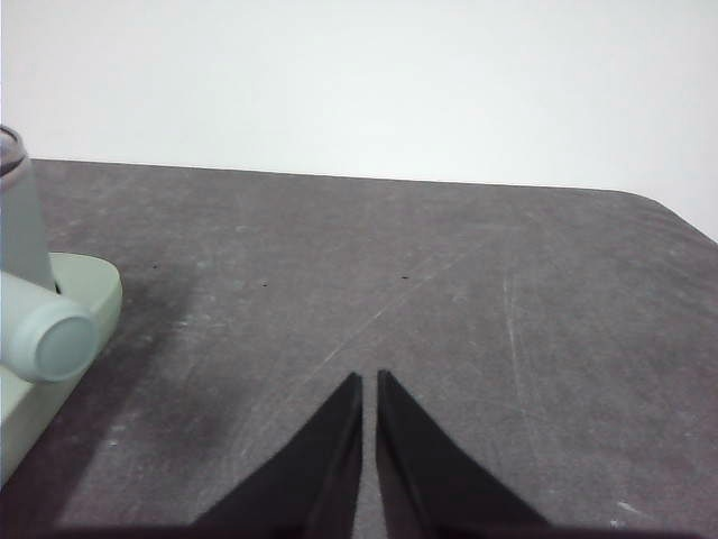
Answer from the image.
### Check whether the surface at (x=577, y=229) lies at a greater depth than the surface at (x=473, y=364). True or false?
True

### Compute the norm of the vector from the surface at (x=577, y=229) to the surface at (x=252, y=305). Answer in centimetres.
40.3 centimetres

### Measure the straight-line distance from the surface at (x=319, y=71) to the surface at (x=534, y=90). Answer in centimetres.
28.4 centimetres

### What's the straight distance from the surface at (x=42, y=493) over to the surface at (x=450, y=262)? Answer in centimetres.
37.2 centimetres

